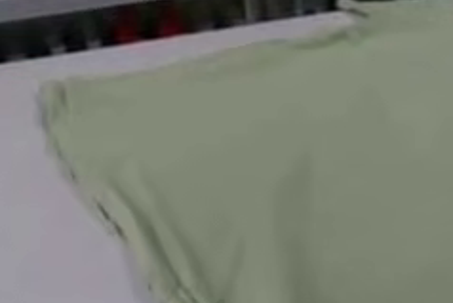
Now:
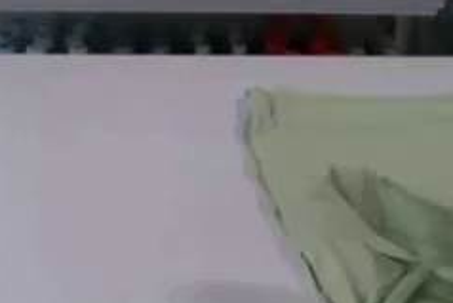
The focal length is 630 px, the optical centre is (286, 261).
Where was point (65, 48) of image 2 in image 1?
out of view
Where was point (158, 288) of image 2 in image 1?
out of view
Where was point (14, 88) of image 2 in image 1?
out of view
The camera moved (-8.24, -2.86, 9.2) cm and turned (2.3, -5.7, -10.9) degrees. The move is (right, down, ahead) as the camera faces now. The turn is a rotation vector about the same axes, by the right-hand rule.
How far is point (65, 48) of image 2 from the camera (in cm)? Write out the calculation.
Same point in image 1: out of view, so can't triangulate
Depth ≈ 112.0 cm
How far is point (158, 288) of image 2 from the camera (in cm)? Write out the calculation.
Same point in image 1: out of view, so can't triangulate
Depth ≈ 29.0 cm
